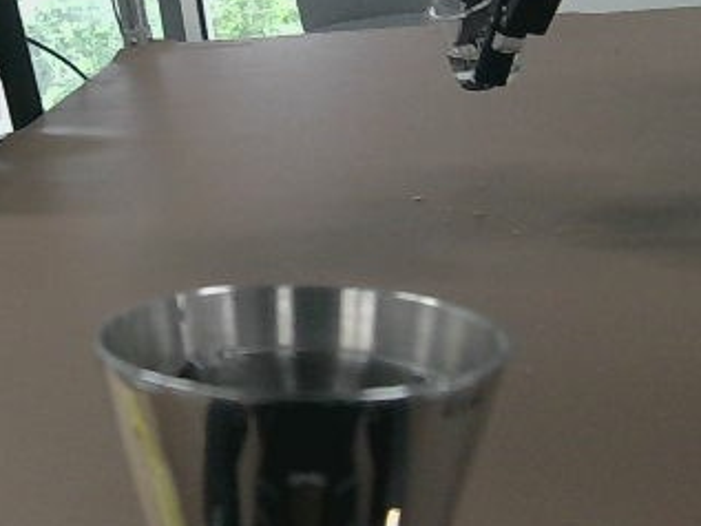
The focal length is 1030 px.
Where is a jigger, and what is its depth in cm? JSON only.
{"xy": [299, 423], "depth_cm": 13.0}
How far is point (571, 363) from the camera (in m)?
0.567
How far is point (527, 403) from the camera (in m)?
0.538
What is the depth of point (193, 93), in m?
1.190
